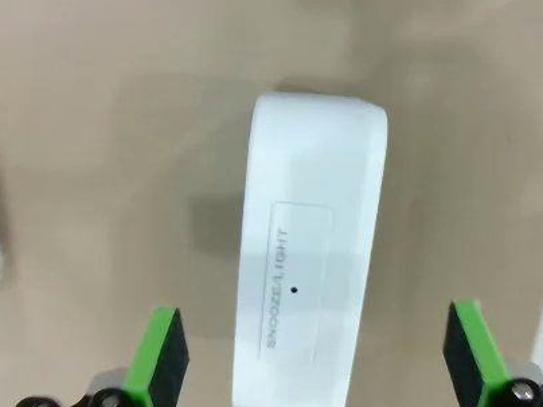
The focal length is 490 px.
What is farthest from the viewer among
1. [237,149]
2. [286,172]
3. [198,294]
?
[198,294]

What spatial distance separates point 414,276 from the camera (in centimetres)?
25.0

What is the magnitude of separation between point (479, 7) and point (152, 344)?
20.8cm

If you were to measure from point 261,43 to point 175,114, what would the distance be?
0.176ft

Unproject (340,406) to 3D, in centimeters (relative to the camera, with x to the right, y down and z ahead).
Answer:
(2.8, 8.5, 19.2)

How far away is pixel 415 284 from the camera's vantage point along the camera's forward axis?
9.91 inches

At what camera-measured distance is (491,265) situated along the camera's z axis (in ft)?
0.812

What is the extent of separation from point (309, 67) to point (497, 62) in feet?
0.312

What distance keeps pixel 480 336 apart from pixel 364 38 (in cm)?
15.3

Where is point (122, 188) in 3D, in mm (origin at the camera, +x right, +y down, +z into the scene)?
(-76, -7, 243)

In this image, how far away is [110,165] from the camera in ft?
0.787

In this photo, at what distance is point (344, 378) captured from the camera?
18.7cm

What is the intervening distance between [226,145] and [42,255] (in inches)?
4.86

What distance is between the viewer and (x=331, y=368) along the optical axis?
185 millimetres

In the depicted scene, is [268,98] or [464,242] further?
[464,242]

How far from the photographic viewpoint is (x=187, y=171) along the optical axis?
239mm

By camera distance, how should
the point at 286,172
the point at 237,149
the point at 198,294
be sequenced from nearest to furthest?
1. the point at 286,172
2. the point at 237,149
3. the point at 198,294

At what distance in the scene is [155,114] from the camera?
232 mm

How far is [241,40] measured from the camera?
0.222m

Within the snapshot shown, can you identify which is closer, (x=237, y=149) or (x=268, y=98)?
(x=268, y=98)

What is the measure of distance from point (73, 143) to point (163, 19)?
7.8 cm

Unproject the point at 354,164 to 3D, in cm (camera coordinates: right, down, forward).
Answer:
(2.8, -1.3, 16.3)
